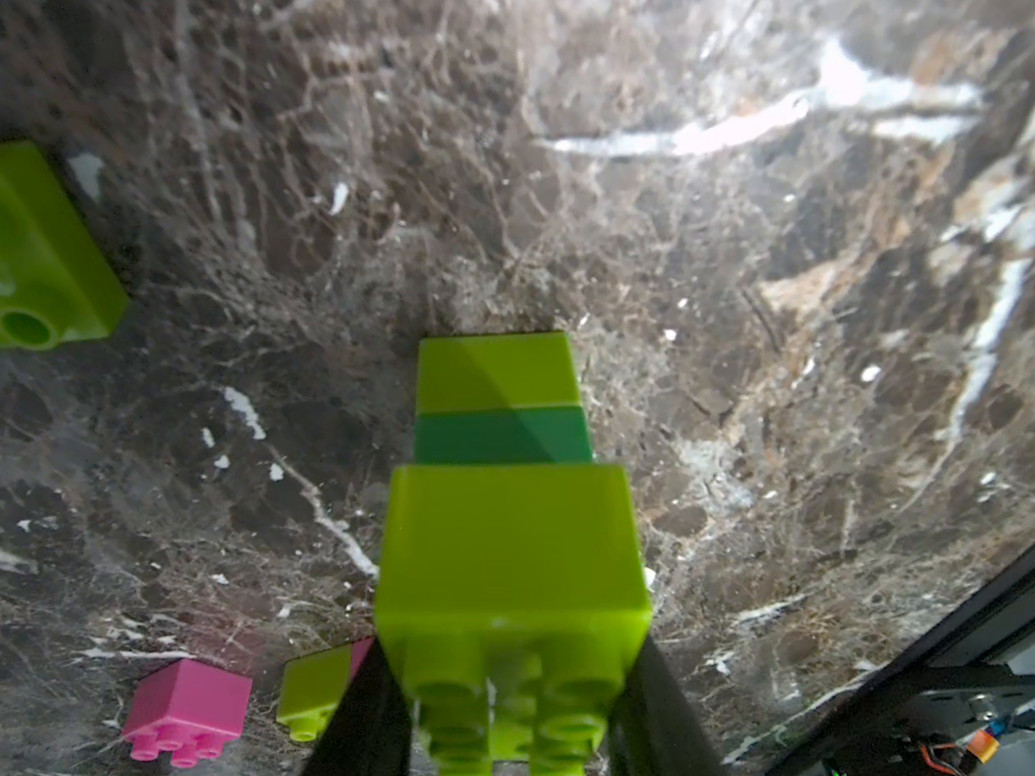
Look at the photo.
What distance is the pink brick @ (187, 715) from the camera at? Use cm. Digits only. 7.4
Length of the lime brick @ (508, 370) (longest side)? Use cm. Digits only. 3.1
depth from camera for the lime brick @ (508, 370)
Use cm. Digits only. 11.2
